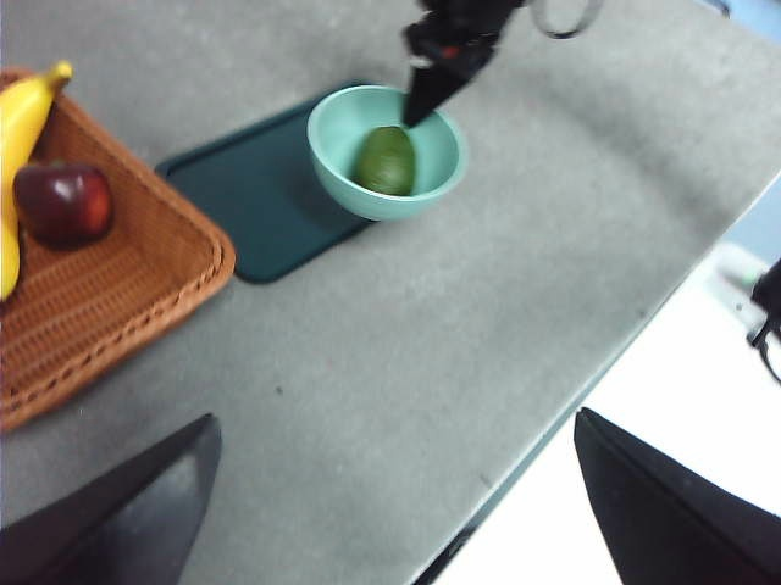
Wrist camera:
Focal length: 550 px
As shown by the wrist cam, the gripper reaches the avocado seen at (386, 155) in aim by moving up.
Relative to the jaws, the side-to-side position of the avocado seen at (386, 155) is thirteen millimetres left.
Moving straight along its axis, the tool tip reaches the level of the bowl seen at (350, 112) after four hundred thirty-five millimetres.
